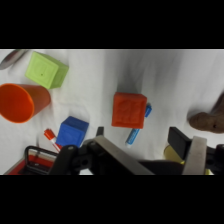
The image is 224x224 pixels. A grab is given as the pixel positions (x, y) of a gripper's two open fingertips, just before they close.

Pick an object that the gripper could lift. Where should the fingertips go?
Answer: [[107, 108], [147, 110]]

